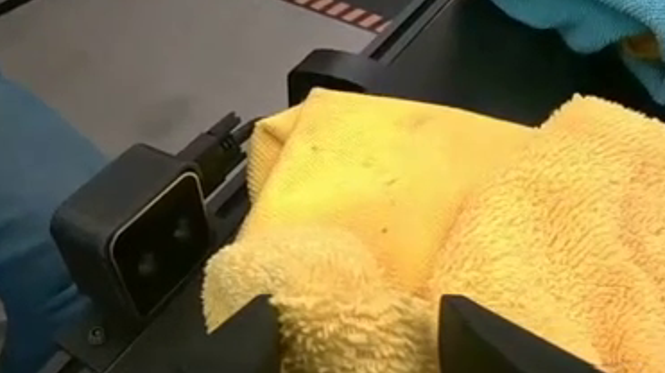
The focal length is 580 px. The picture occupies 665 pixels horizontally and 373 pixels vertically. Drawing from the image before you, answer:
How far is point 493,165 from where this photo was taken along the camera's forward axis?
202 mm

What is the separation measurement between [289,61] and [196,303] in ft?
5.579

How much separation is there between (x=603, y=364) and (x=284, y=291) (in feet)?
0.278

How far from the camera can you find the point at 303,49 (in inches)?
75.04

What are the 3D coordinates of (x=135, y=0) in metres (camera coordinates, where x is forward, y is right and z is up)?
(2.082, -0.707, 0.662)

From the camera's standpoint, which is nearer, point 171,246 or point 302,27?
point 171,246

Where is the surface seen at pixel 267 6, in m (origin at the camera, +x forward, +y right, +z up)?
(2.095, -0.232, 0.639)

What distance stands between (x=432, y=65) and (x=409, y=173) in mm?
143

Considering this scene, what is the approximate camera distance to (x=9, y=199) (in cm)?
54.5

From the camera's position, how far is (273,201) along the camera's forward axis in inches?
7.88

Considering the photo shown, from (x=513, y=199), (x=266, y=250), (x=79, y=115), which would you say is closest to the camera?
(x=266, y=250)

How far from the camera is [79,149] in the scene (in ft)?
1.983

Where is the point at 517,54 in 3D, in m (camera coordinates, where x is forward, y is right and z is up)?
(0.345, 0.106, 0.076)

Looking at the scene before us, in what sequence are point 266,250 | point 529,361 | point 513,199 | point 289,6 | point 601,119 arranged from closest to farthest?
1. point 529,361
2. point 266,250
3. point 513,199
4. point 601,119
5. point 289,6

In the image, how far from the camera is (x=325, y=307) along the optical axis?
9.9 cm

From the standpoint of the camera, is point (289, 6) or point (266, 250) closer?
point (266, 250)

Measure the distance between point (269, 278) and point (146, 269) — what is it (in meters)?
0.100

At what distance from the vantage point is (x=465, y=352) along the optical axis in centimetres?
9.1

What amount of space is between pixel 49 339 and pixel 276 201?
1.760 feet

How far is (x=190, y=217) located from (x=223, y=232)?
0.027m

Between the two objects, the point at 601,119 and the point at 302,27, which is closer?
the point at 601,119

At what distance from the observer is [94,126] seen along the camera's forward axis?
1592mm

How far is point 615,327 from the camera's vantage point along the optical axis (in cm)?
14.7
